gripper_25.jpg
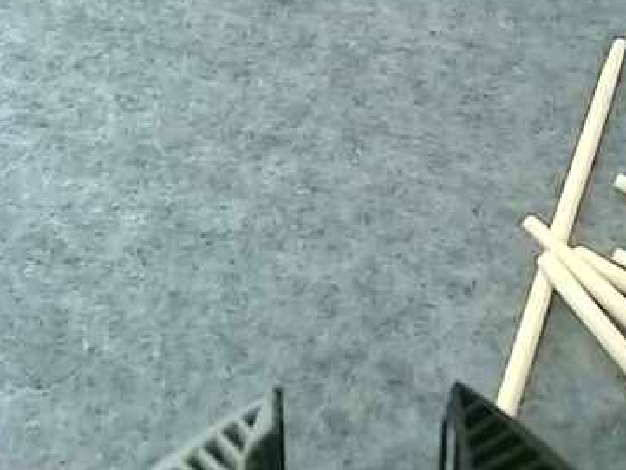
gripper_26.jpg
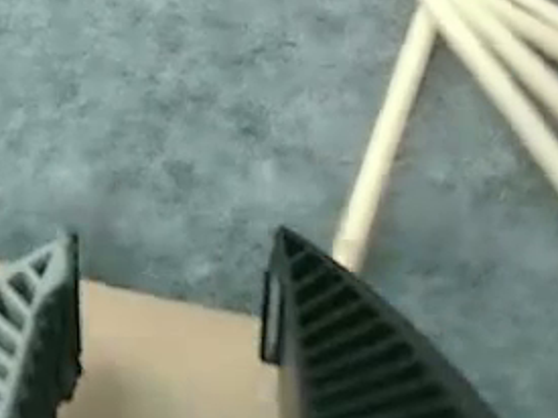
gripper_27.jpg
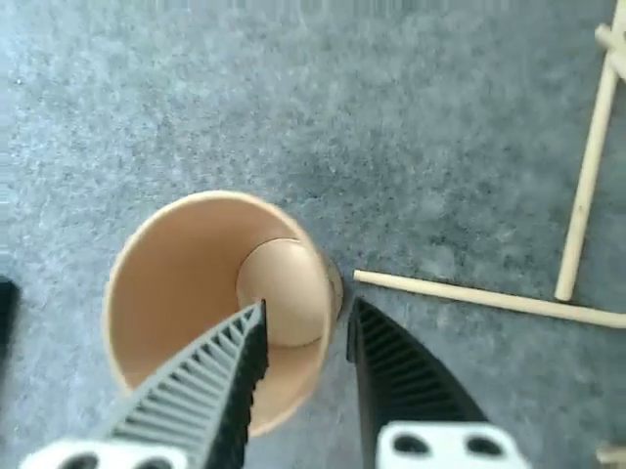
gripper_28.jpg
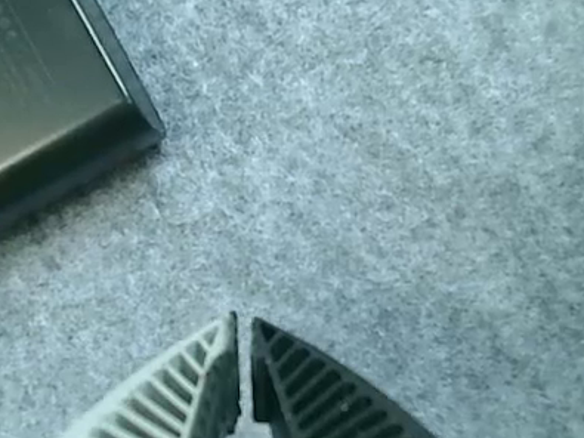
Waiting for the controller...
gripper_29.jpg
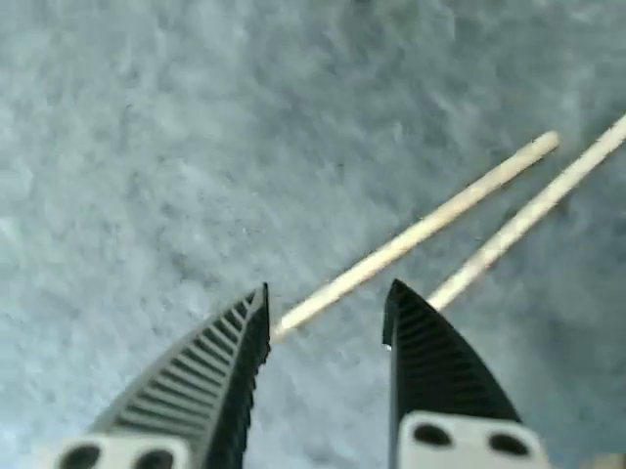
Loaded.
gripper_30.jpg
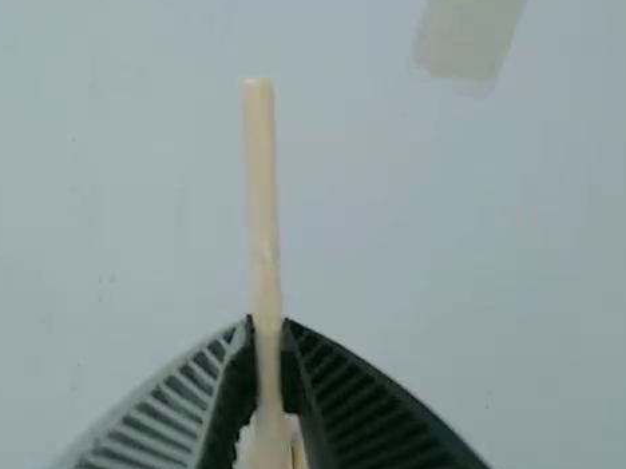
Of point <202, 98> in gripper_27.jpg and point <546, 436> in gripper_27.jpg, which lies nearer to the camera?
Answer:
point <546, 436> in gripper_27.jpg
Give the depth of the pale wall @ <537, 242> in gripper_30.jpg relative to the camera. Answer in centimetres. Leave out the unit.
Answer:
40.5
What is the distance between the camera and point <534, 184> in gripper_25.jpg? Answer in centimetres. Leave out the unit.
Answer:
22.8
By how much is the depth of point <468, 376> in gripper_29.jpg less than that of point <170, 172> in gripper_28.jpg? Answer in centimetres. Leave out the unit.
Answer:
7.9
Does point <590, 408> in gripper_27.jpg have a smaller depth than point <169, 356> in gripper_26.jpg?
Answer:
No.
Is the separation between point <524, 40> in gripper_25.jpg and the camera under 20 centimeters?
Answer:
No.
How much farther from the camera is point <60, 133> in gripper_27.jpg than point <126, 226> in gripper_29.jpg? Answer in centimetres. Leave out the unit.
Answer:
5.2
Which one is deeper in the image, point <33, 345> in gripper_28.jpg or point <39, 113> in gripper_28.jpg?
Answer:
point <33, 345> in gripper_28.jpg
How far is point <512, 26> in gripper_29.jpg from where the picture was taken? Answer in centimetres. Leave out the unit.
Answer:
15.4
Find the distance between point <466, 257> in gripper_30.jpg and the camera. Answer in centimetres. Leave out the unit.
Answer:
40.1
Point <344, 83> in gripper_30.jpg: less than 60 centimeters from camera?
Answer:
Yes.
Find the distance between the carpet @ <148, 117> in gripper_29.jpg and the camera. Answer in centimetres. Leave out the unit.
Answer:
17.9
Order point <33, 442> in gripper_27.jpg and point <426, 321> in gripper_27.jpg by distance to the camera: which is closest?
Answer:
point <426, 321> in gripper_27.jpg
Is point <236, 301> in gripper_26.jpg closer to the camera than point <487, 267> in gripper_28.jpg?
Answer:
No.
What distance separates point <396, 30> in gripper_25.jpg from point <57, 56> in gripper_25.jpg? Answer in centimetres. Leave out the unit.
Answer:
10.9
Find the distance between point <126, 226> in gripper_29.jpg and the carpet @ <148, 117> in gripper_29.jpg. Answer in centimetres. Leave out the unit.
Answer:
4.7
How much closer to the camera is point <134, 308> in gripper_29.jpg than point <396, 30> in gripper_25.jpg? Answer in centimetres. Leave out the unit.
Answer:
6.0
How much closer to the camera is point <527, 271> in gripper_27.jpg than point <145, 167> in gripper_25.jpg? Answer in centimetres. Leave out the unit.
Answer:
4.5
